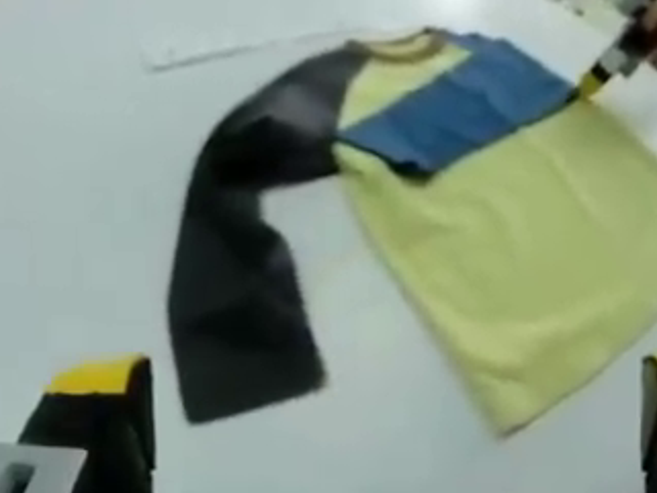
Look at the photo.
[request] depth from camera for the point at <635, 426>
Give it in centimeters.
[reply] 21.6cm.
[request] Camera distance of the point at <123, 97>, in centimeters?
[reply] 41.0cm.
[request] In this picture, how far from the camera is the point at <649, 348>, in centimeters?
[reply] 24.9cm.
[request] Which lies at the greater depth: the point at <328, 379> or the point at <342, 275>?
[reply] The point at <342, 275>.
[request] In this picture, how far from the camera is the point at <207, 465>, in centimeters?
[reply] 21.3cm.
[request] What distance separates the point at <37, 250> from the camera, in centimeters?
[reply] 29.0cm.
